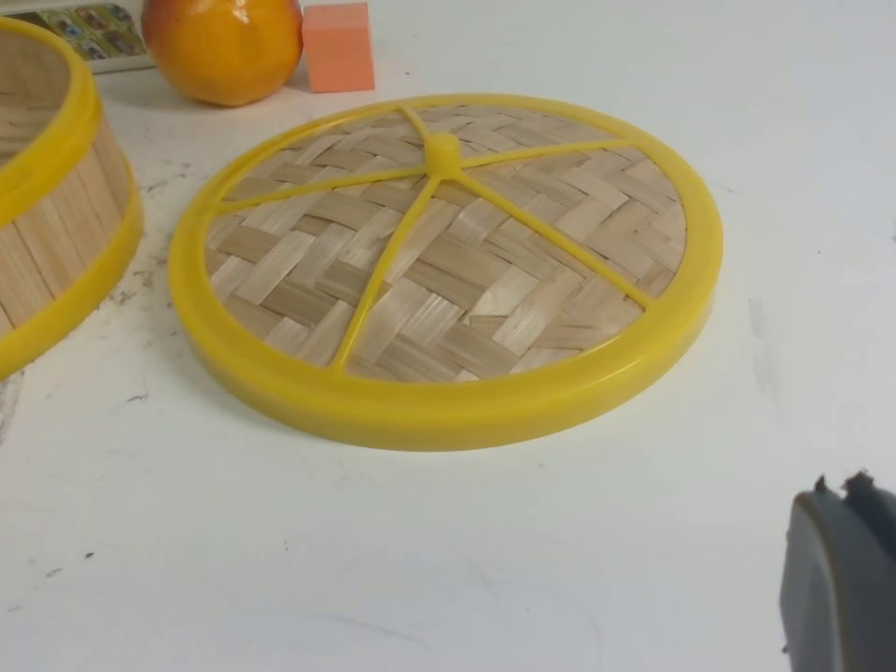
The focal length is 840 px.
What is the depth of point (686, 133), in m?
0.430
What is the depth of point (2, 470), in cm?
29.0
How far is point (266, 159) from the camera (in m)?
0.388
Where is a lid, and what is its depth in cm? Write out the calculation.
Location: (445, 258)
Opposite edges: (171, 282), (718, 263)
Size in the image = sqrt((718 - 171)^2 + (282 - 263)^2) = 547 px
Actual size ≈ 21.2 cm
Depth = focal length * actual size / size in the image = 840 * 21.2 / 547 = 32.6 cm
